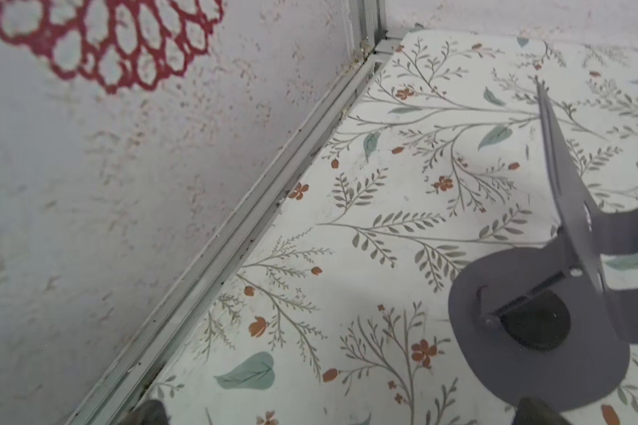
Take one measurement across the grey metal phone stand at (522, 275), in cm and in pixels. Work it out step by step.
Real span: about 9.0 cm
Edges: (454, 330), (603, 211)
Apparent span = sqrt((603 - 454)^2 + (330 - 211)^2) = 191 px
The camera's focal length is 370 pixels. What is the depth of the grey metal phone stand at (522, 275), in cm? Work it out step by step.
Depth = focal length * real span / apparent span = 370 * 9.0 / 191 = 17.4 cm
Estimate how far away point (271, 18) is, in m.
0.33
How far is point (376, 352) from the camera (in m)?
0.20
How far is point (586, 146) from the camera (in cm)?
26.0
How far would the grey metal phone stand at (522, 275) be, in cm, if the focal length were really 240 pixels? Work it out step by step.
Depth = focal length * real span / apparent span = 240 * 9.0 / 191 = 11.3 cm
